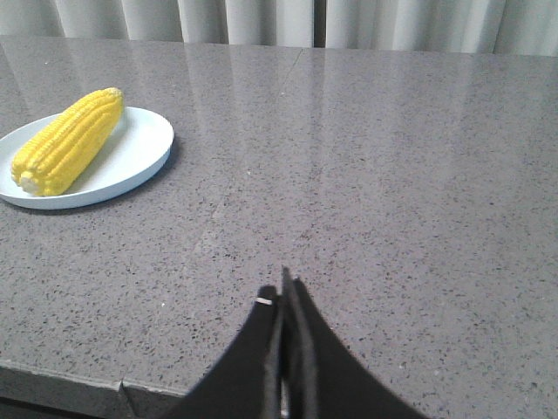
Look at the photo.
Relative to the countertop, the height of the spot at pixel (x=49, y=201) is 1.5 centimetres.
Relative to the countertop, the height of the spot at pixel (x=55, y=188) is 1.8 centimetres.
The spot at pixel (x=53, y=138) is 4.7 centimetres above the countertop.
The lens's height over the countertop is 23.2 centimetres.
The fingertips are 13.7 centimetres off the countertop.
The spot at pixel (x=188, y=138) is 0.0 centimetres above the countertop.
